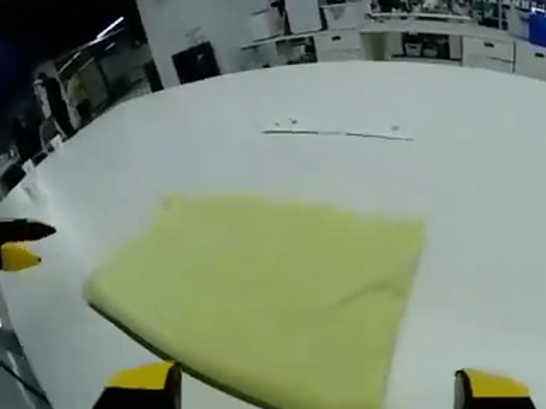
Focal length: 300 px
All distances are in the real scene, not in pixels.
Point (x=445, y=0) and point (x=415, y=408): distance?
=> 246.3 inches
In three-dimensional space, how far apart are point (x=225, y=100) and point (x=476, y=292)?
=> 33.4 inches
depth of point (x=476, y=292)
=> 8.1 inches
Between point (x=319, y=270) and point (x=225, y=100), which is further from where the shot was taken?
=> point (x=225, y=100)
